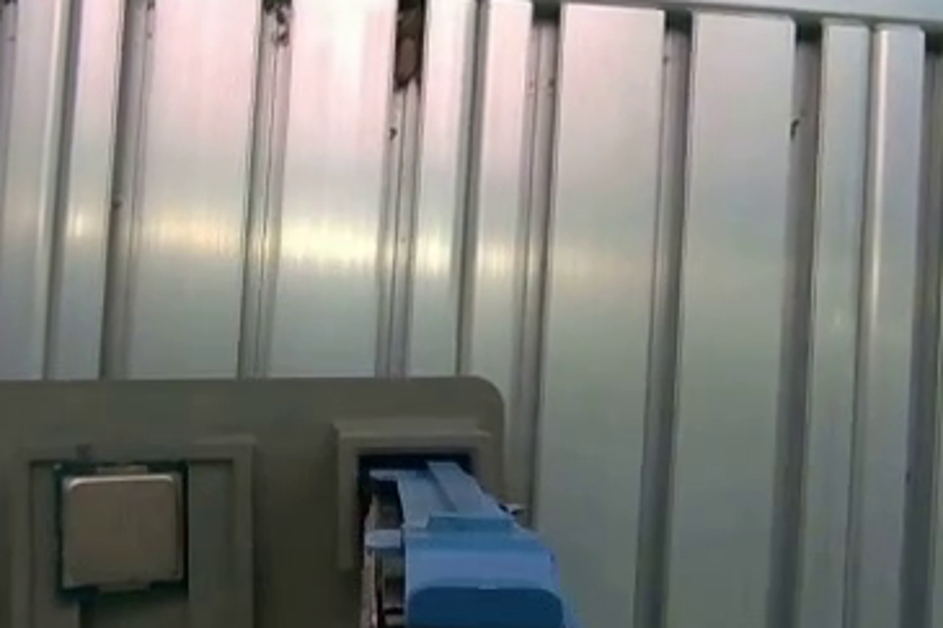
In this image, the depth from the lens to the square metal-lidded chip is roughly 277 millimeters.
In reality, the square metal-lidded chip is 32 millimeters wide.
